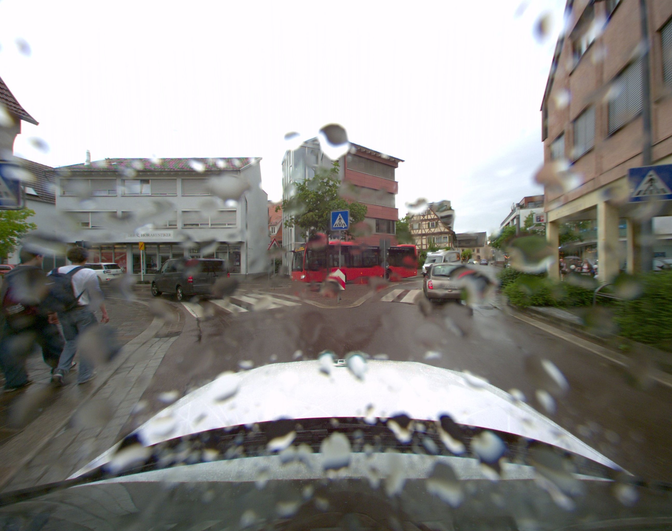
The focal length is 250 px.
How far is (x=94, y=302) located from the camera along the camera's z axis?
3314mm

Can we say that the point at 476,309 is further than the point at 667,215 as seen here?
No

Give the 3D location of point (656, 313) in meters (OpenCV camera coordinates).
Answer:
(4.50, 0.70, 3.59)

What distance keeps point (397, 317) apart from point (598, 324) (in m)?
4.08

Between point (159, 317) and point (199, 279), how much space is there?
3070mm

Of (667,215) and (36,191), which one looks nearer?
(36,191)

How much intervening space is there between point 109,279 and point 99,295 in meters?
0.23

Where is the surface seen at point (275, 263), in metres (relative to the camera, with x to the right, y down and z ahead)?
(-8.45, -0.12, 32.49)

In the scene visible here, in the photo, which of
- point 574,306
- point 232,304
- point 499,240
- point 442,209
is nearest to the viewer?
point 574,306

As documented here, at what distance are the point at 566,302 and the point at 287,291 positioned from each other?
11.2 meters

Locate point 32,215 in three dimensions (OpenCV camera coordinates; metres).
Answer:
(-4.44, -0.69, 3.63)

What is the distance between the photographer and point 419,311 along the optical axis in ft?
26.2

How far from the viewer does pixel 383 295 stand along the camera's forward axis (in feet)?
36.3

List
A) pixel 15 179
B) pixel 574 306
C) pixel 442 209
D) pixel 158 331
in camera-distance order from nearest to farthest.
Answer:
pixel 15 179 < pixel 158 331 < pixel 574 306 < pixel 442 209

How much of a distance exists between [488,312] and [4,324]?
10050 mm

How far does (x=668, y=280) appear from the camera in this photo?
3507 millimetres

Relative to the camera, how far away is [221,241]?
2171 cm

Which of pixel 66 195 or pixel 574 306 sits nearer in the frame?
pixel 66 195

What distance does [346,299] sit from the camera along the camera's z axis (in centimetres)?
907

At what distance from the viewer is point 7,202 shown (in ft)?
11.4

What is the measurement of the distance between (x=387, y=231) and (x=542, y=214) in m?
18.1

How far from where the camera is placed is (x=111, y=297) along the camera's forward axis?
343cm

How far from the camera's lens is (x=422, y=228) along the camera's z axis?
4946cm
